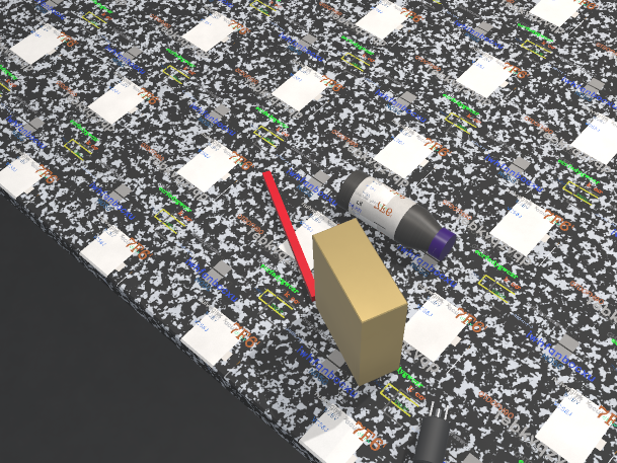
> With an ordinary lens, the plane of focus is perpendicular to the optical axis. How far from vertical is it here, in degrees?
Roughly 55°
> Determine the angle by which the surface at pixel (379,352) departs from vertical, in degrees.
Roughly 0°
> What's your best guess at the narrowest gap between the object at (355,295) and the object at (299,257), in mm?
Roughly 5 mm
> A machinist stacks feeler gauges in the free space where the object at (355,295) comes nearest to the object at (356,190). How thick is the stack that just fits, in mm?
Roughly 62 mm
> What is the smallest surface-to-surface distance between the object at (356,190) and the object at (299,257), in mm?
Roughly 50 mm
